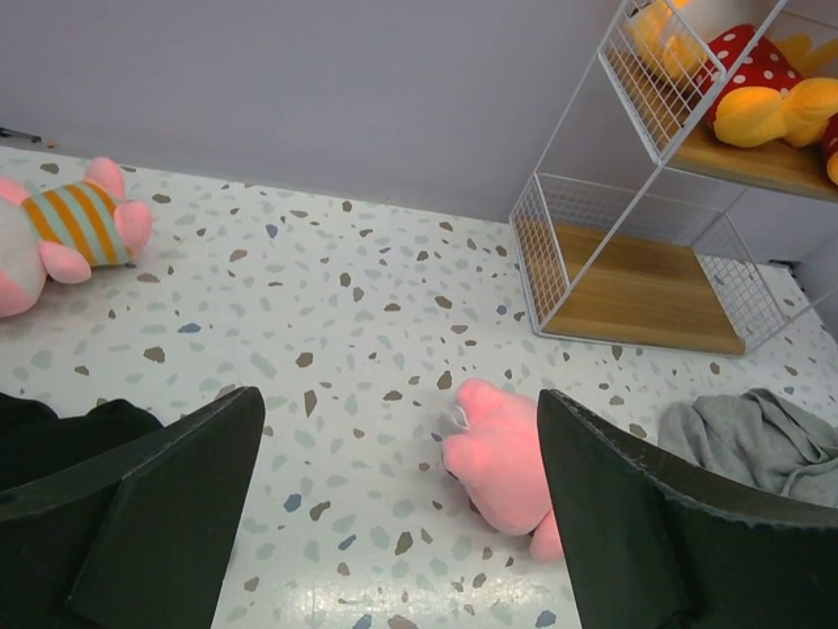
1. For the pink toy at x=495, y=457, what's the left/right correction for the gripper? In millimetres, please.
62mm right
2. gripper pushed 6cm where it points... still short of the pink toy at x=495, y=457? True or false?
true
